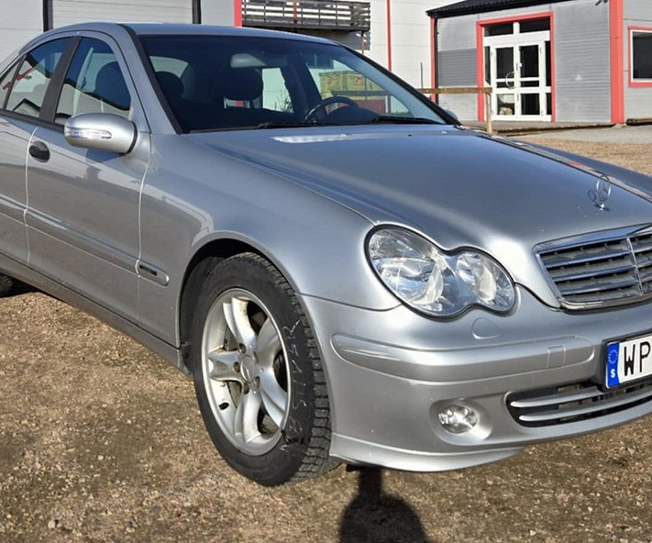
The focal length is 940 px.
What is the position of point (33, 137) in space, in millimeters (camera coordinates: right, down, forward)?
(-1313, -603, 4235)

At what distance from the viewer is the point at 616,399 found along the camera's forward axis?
9.04 ft

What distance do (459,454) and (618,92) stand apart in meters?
22.8

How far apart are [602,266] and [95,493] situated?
169cm

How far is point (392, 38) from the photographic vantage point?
3942 cm

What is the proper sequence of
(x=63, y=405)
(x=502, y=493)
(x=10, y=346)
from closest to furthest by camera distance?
1. (x=502, y=493)
2. (x=63, y=405)
3. (x=10, y=346)

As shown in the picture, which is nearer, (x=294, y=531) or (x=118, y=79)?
(x=294, y=531)

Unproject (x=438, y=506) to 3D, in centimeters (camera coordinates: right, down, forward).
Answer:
(34, 71, 285)

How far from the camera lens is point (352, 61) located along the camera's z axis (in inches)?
182

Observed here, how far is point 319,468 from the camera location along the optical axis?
2.76 meters

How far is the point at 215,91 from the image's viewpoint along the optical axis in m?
3.81

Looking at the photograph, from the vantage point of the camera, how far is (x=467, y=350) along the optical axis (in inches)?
98.0

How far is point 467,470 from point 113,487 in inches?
44.8

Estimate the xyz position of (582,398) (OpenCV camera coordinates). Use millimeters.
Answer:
(725, 359, 2672)

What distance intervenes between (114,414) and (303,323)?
1269 millimetres

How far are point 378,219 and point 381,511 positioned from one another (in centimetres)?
87

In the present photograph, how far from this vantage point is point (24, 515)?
2787 mm

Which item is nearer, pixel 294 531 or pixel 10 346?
pixel 294 531

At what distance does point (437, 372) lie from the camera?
2466 millimetres

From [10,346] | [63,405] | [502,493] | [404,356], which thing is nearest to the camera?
[404,356]

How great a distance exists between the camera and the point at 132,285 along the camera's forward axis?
3478mm

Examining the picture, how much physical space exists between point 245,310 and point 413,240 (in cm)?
64

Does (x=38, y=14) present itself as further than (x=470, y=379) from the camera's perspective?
Yes
